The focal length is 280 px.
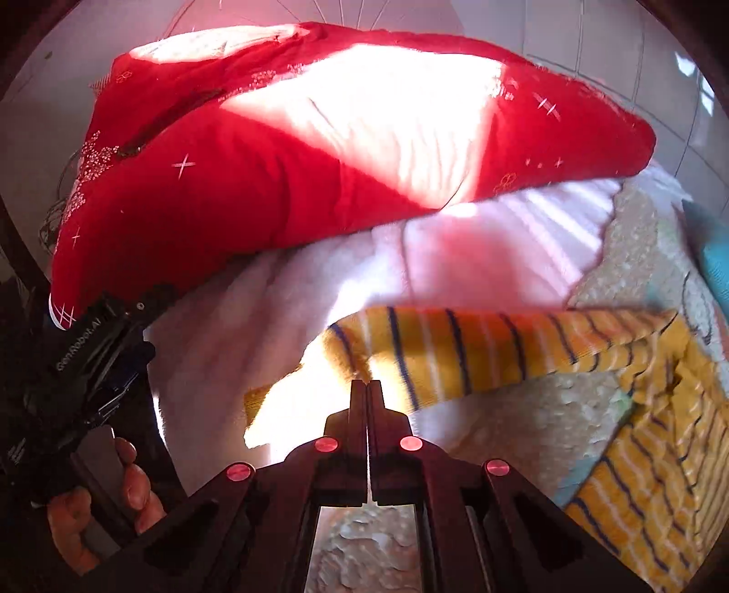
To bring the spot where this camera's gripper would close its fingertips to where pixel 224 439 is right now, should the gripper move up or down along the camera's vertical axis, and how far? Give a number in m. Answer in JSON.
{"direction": "down", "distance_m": 0.051}

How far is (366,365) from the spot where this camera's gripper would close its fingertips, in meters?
0.041

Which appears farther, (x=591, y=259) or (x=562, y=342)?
(x=591, y=259)

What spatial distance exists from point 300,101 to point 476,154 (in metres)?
0.168

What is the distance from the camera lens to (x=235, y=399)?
18.2cm

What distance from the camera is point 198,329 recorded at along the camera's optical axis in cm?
21.6

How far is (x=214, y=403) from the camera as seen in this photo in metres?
0.181

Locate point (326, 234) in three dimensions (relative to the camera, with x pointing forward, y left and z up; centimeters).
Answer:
(24.8, 3.0, 7.3)

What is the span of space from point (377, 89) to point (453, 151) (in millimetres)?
89

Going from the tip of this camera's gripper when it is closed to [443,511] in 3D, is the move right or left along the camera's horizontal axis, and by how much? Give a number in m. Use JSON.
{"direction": "right", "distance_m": 0.018}

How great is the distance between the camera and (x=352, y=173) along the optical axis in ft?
0.662

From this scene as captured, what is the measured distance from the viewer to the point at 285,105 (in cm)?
18.0

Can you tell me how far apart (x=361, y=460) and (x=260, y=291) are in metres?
0.199

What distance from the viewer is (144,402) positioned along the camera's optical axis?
7.17 inches

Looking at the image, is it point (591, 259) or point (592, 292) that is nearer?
point (592, 292)

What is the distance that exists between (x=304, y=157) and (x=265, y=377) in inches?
6.55

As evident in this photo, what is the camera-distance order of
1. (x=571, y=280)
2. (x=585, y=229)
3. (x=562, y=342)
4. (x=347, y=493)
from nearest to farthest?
1. (x=347, y=493)
2. (x=562, y=342)
3. (x=571, y=280)
4. (x=585, y=229)

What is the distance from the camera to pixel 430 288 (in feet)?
0.759

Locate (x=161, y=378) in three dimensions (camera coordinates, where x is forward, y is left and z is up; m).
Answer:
(0.194, 0.172, -0.056)

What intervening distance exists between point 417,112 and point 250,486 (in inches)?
10.47

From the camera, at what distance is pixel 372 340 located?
17.3cm

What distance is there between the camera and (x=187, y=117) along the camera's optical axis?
0.179 m

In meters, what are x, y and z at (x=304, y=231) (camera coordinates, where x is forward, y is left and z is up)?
(0.232, 0.048, 0.072)

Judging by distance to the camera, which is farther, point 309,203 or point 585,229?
point 585,229

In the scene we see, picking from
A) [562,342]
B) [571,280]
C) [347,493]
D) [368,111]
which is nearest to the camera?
[347,493]

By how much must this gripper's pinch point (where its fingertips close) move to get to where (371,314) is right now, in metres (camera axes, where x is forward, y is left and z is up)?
(0.049, -0.006, 0.036)

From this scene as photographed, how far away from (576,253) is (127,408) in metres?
0.477
